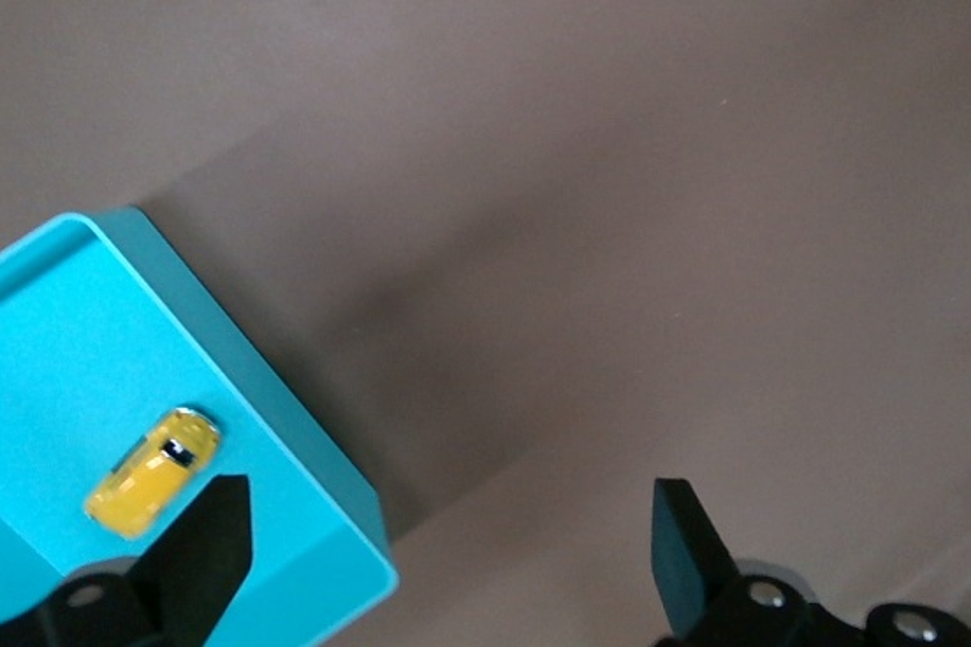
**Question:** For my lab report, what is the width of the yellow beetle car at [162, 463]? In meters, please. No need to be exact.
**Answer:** 0.05 m.

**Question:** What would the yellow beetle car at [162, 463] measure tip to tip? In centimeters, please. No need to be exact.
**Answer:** 10 cm.

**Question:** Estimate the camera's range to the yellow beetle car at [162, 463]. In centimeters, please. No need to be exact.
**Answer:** 48 cm.

